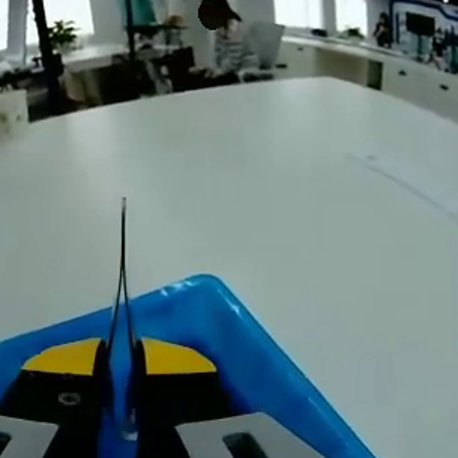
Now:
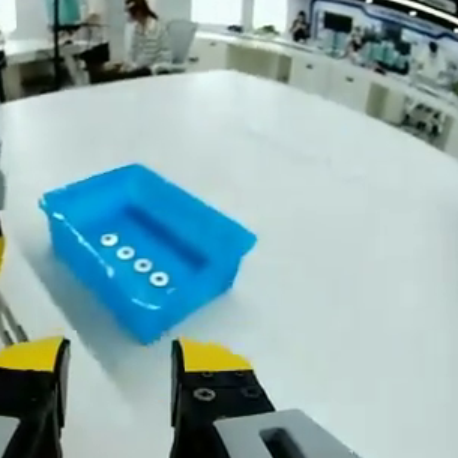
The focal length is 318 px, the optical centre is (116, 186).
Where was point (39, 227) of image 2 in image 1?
hidden
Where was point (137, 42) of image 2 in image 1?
[220, 46]
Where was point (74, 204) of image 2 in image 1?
hidden
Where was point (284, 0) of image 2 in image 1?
[364, 2]
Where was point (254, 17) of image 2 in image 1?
[337, 20]
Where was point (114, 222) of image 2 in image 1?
hidden
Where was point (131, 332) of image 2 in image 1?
out of view
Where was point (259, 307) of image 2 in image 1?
out of view
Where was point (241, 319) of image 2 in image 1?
out of view
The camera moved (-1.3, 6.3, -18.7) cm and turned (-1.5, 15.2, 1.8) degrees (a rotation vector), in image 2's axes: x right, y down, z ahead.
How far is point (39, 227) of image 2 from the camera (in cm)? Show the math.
In image 1: hidden, so can't triangulate
Estimated depth ~ 34.2 cm
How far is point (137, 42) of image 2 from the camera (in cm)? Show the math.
In image 1: (220, 46)
Lens distortion: too large to triangulate
Estimated depth ~ 212.1 cm
